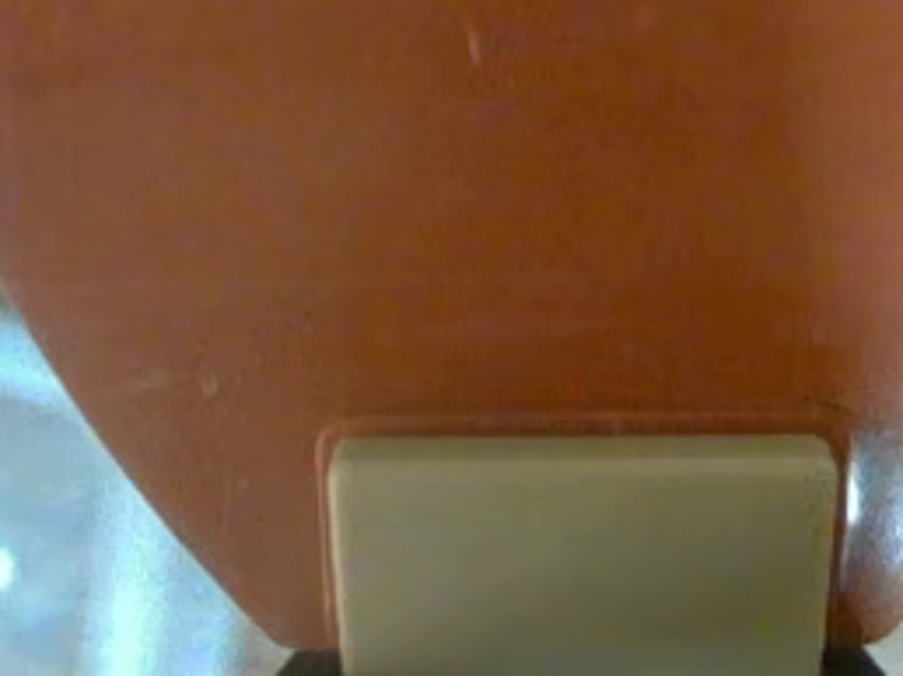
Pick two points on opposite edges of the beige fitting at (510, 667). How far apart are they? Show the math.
Real size ≈ 3.3 cm
Endpoints: (341, 667), (817, 667)
Size in the image = 817 − 341 = 476 px
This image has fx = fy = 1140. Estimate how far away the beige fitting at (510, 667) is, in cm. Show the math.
Distance = focal length × real size ÷ size in the image = 1140 × 3.3 ÷ 476 = 7.9 cm
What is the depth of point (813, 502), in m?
0.076
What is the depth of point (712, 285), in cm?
7.6
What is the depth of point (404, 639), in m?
0.078
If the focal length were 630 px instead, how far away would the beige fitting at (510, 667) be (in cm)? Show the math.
Distance = focal length × real size ÷ size in the image = 630 × 3.3 ÷ 476 = 4.4 cm
